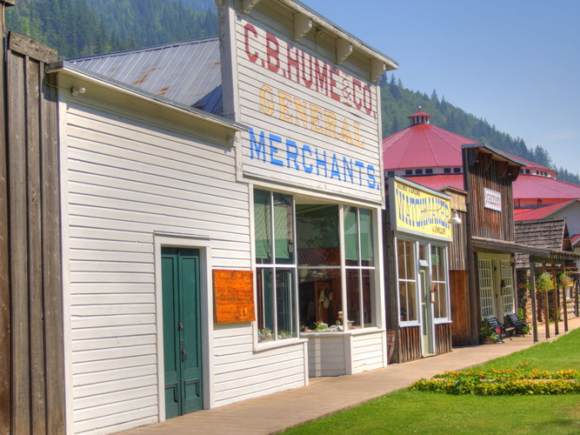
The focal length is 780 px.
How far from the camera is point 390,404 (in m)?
10.9

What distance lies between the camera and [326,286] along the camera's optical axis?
15.3 meters

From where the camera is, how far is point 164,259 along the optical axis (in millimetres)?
10113

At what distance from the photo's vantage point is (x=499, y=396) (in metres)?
11.6

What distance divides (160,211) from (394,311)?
8696 mm

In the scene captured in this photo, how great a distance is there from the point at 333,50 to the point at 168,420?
27.3 feet

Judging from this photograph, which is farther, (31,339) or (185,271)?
(185,271)

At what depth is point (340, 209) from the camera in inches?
602

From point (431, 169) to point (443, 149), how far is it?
2936mm

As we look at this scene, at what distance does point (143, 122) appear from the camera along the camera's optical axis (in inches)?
385

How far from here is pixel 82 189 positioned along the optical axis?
28.3 feet

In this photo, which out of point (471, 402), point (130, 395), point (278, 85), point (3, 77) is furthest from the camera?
point (278, 85)

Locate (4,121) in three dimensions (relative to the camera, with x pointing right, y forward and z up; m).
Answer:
(-2.82, 7.64, 0.95)

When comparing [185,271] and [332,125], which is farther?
[332,125]

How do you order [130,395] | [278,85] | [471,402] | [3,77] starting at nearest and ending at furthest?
[3,77]
[130,395]
[471,402]
[278,85]

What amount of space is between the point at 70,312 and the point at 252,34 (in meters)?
6.10

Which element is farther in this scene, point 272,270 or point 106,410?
point 272,270

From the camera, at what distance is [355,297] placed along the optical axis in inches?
626

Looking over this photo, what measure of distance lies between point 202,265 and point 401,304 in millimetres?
7987

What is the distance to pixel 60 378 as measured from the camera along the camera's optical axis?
8.06 metres

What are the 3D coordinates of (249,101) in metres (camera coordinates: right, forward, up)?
(-0.65, 12.33, 1.85)

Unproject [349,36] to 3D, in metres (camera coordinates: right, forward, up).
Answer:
(1.16, 15.20, 3.55)

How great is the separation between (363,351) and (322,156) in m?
4.14
